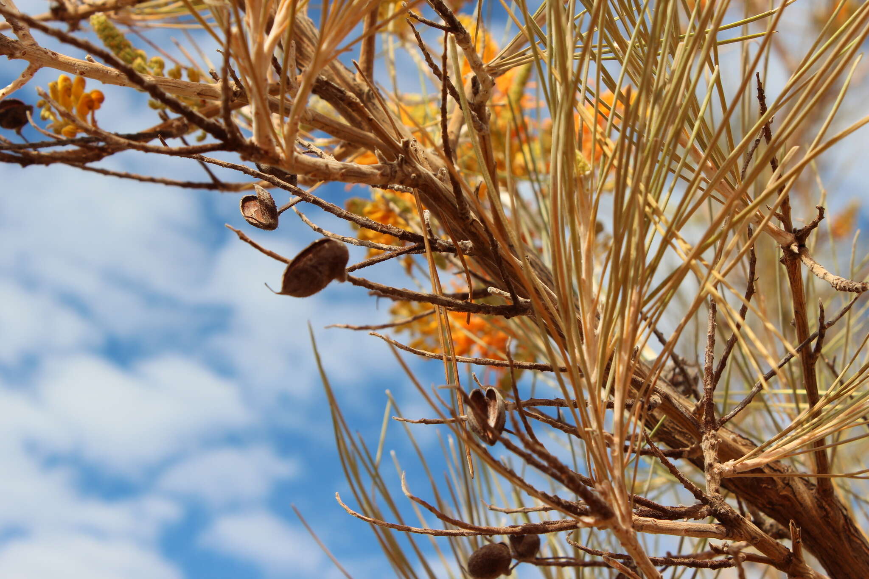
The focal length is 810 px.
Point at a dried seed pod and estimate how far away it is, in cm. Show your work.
Position in the image: (315, 268)
Edge pixels: (279, 292), (345, 247)
Size in pixels = √((345 − 279)² + (292 − 247)²) = 80 px
True size ≈ 1.9 cm
Distance = focal length × true size / size in pixels = 810 × 1.9 / 80 = 19.2 cm
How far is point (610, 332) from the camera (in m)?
0.20
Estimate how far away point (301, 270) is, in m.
0.19
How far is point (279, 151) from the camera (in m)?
0.19
